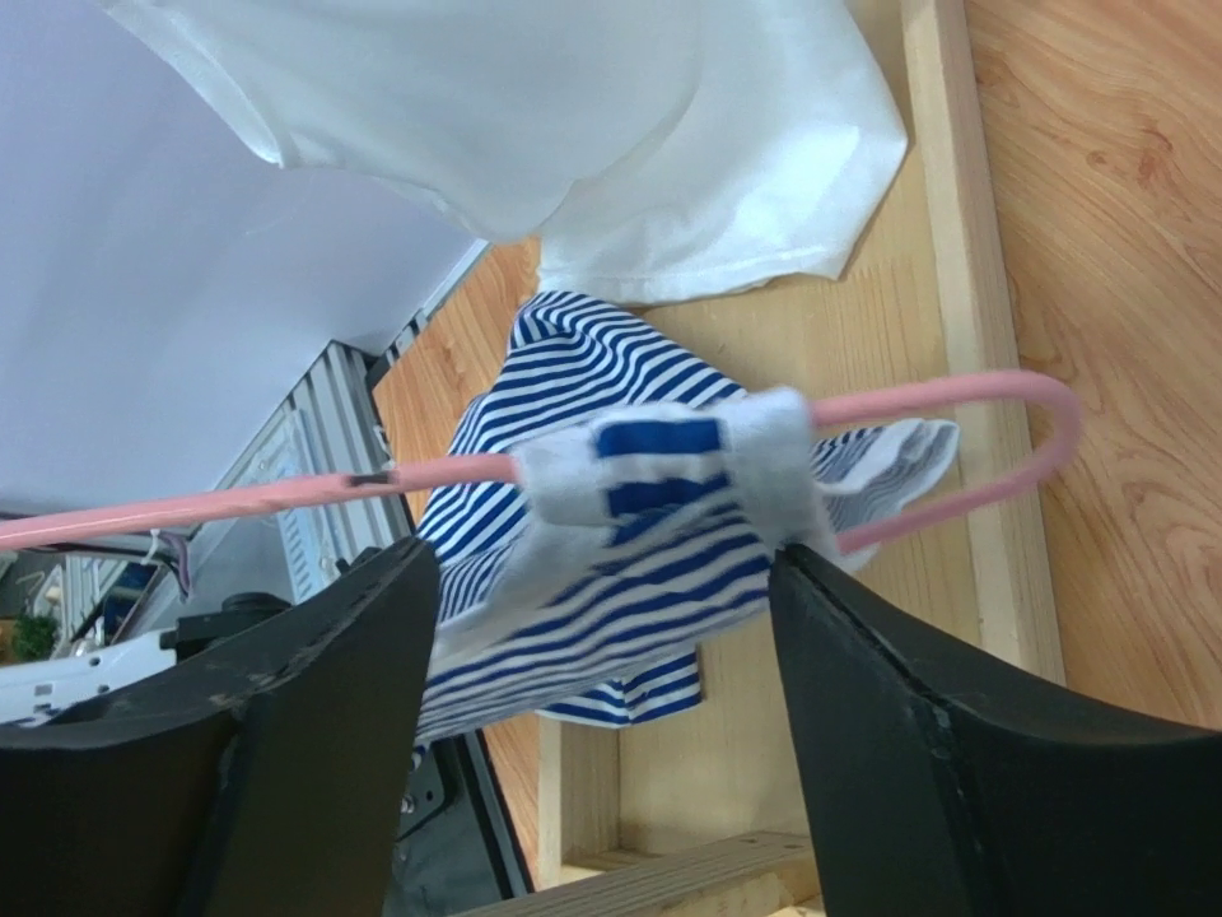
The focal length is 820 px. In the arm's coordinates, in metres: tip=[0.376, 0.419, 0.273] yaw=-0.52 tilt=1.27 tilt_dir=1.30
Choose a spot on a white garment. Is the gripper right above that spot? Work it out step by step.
White garment: pixel (670, 131)
Going straight down, the gripper lands at: (982, 638)
Gap right in the image ≈ -0.113 m
Gap up in the image ≈ 0.276 m
Image right, in the arm's axes = (cos(yaw), sin(yaw)) = (cos(-0.52), sin(-0.52)) = (0.868, -0.497)
Image up, in the arm's axes = (-sin(yaw), cos(yaw)) = (0.497, 0.868)
Move = gap right * image right + gap up * image up = -0.113 * (0.868, -0.497) + 0.276 * (0.497, 0.868) = (0.039, 0.296) m
New position = tip + move = (0.376, 0.419) + (0.039, 0.296) = (0.415, 0.715) m
Length of the move = sqrt(0.039^2 + 0.296^2) = 0.299 m
Lined up (within 0.02 m)? 0.299 >= 0.02, so no
